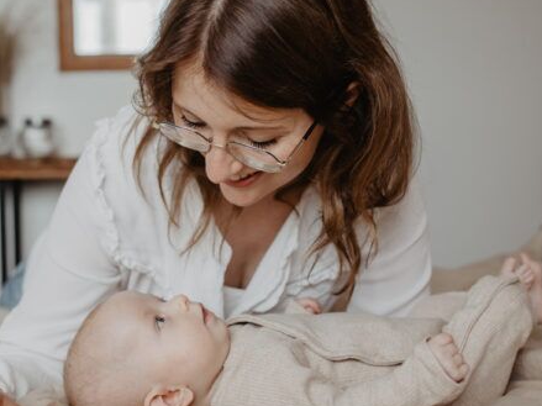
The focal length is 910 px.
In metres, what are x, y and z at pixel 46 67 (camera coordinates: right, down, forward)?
(-1.09, -0.66, 4.38)

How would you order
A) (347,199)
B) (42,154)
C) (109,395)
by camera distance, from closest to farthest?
(109,395) < (347,199) < (42,154)

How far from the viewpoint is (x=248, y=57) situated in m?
1.25

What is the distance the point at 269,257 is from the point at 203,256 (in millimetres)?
122

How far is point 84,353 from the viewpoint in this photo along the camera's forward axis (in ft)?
4.36

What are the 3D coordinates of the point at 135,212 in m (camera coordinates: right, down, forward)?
(-0.23, 0.02, 1.56)

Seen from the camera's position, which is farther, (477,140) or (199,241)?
(477,140)

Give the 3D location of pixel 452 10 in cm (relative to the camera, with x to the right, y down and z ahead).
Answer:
(90, -96, 458)

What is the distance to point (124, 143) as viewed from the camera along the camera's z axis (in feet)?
5.08

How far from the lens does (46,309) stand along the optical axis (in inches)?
58.2

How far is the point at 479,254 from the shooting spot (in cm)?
470

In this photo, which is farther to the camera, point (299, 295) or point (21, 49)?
point (21, 49)

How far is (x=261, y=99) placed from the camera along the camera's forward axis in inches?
50.0

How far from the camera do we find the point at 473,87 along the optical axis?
463 cm

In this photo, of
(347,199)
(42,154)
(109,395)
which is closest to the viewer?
(109,395)

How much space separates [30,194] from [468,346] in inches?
136

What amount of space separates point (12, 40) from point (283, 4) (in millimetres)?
3314

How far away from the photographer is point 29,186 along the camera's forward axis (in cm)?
445

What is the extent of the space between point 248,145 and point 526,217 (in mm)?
3596

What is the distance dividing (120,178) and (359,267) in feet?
1.54

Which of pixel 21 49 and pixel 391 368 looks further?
pixel 21 49

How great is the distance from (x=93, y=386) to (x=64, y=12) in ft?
10.9

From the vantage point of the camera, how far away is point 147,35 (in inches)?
175
